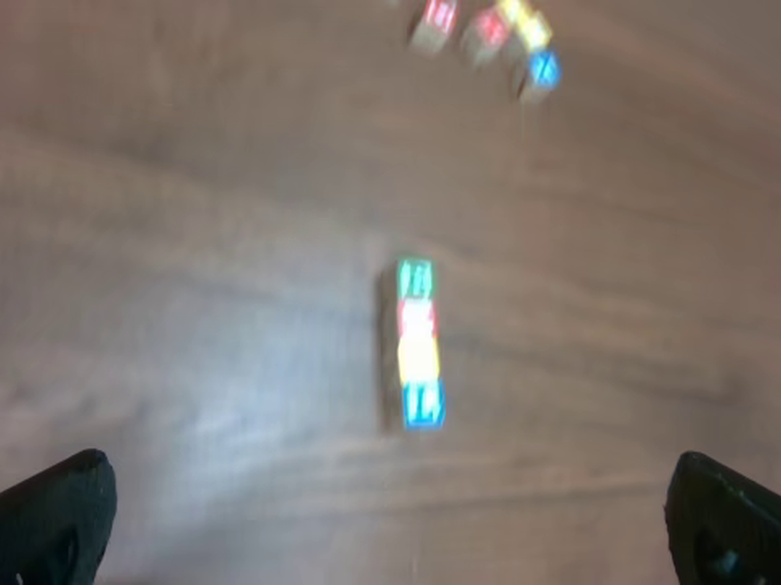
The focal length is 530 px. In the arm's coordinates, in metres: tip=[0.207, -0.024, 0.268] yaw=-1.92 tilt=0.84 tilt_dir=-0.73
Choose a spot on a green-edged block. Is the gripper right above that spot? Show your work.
Green-edged block: pixel (415, 268)
Spot straight below the gripper: (214, 466)
Gap right in the picture: about 0.131 m
Gap up in the picture: about 0.146 m
Picture right, in the arm's axes = (cos(yaw), sin(yaw)) = (cos(-1.92), sin(-1.92)) = (-0.342, -0.940)
Picture up, in the arm's axes = (-sin(yaw), cos(yaw)) = (0.940, -0.342)
Move = gap right * picture right + gap up * picture up = 0.131 * (-0.342, -0.940) + 0.146 * (0.940, -0.342) = (0.092, -0.173) m
Target = tip + move = (0.207, -0.024) + (0.092, -0.173) = (0.299, -0.197) m
Distance to move = sqrt(0.092^2 + (-0.173)^2) = 0.196 m
Lined up (within 0.02 m)? 0.196 >= 0.02, so no
